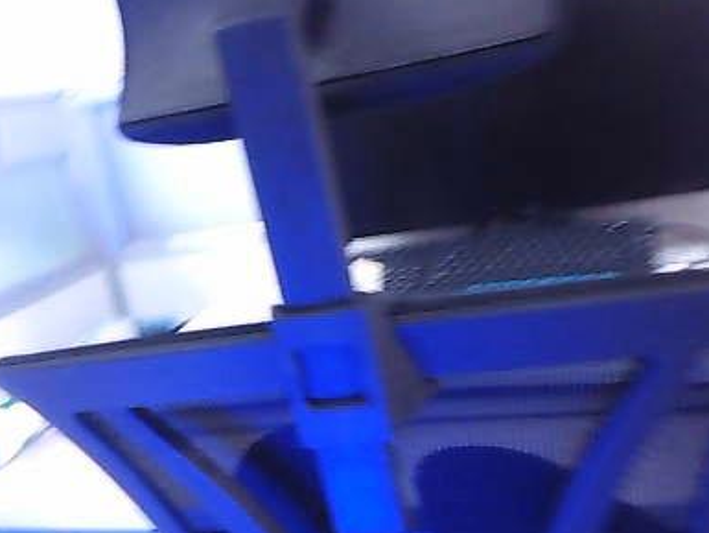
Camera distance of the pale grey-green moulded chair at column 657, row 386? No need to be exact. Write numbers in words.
No pale grey-green moulded chair visible.
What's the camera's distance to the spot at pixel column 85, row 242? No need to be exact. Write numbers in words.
One hundred thirty-eight centimetres.
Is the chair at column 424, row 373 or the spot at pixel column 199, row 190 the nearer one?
The chair at column 424, row 373.
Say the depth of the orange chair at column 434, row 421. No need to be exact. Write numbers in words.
Orange chair not found.
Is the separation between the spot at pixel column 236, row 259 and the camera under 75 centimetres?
No.
